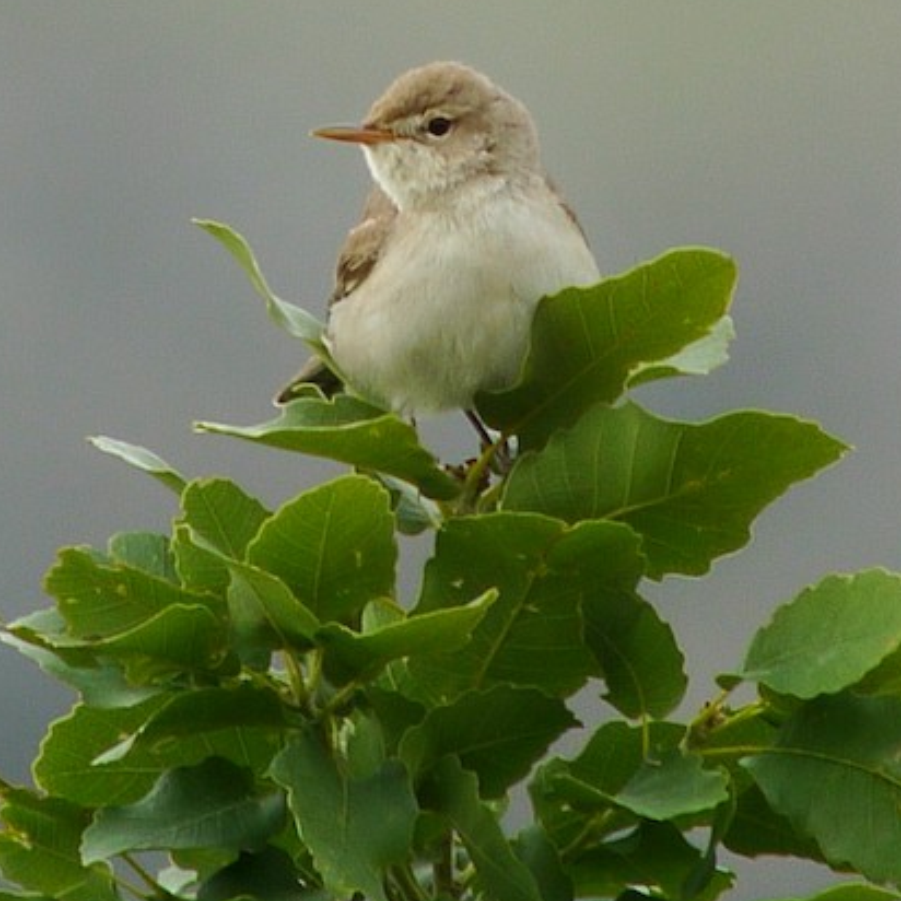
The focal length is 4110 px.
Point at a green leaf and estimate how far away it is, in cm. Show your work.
Pixel: (672, 477)
Edges: (504, 490), (843, 453)
Span in the image = sqrt((843 - 504)^2 + (490 - 453)^2) = 341 px
Actual span: about 5.3 cm
Distance = focal length * actual span / span in the image = 4110 * 5.3 / 341 = 63.9 cm
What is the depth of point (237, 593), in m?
0.610
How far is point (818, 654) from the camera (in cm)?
62.4
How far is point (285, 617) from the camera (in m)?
0.608
